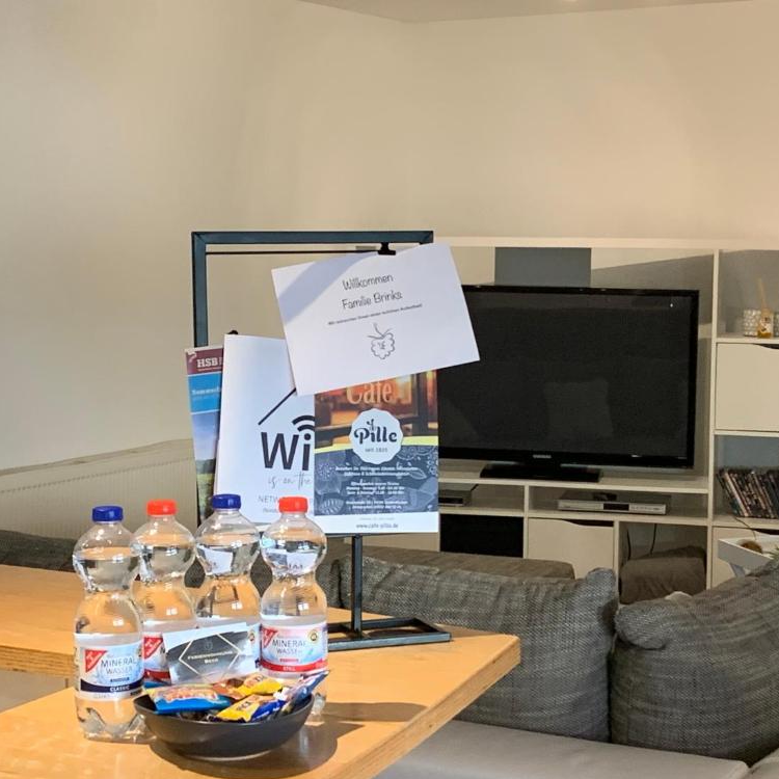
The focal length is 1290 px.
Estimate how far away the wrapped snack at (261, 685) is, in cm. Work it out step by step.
Opposite edges: (238, 688), (284, 687)
Actual span ≈ 4.4 cm
Apparent span = sqrt((284 - 238)^2 + (688 - 687)^2) = 46 px
Distance from the camera = focal length * actual span / apparent span = 1290 * 4.4 / 46 = 123.4 cm
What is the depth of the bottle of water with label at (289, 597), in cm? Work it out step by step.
Opposite edges: (290, 496), (295, 676)
Actual span ≈ 19.6 cm
Apparent span = sqrt((295 - 290)^2 + (676 - 496)^2) = 180 px
Distance from the camera = focal length * actual span / apparent span = 1290 * 19.6 / 180 = 140.5 cm
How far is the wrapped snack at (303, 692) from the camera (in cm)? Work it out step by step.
Opposite edges: (282, 701), (328, 671)
Actual span ≈ 5.2 cm
Apparent span = sqrt((328 - 282)^2 + (701 - 671)^2) = 55 px
Distance from the camera = focal length * actual span / apparent span = 1290 * 5.2 / 55 = 122.0 cm
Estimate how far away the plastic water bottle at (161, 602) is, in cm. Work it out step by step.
Opposite edges: (163, 499), (165, 684)
Actual span ≈ 19.6 cm
Apparent span = sqrt((165 - 163)^2 + (684 - 499)^2) = 185 px
Distance from the camera = focal length * actual span / apparent span = 1290 * 19.6 / 185 = 136.7 cm
